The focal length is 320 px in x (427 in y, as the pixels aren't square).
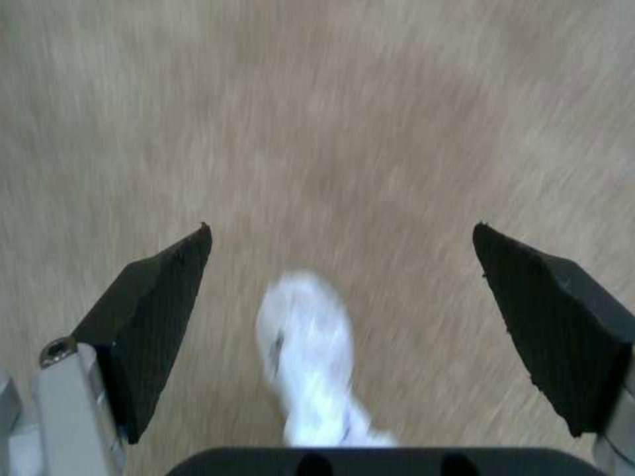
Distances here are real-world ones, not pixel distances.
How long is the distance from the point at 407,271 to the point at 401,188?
0.204ft

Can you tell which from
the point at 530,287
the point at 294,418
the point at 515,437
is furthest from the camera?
the point at 515,437

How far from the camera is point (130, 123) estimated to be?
0.307 metres

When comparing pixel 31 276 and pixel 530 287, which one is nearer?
pixel 530 287

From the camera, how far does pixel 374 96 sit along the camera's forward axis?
33.8 centimetres

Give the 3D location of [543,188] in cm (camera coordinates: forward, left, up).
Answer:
(31.6, -22.3, 3.7)

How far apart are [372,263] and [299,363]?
110 mm

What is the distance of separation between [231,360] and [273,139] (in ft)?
0.517

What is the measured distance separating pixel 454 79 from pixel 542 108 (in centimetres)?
9.8

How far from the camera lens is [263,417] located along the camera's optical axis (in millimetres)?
237

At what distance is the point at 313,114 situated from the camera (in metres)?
0.325

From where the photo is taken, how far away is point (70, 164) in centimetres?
29.0

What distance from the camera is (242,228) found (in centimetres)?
28.1

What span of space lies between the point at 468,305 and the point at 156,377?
0.255 m

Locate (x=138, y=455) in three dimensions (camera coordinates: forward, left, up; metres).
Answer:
(0.222, 0.124, -0.114)

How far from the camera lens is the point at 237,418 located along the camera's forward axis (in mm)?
235

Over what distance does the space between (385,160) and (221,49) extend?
196mm

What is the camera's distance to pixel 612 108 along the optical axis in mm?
355

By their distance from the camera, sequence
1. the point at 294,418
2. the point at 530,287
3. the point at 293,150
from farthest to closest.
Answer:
the point at 293,150 → the point at 294,418 → the point at 530,287

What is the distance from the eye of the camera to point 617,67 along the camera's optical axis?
376mm

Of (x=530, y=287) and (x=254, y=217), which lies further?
(x=254, y=217)

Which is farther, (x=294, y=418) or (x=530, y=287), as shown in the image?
(x=294, y=418)

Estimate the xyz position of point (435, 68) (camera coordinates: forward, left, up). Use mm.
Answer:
(356, -130, 141)
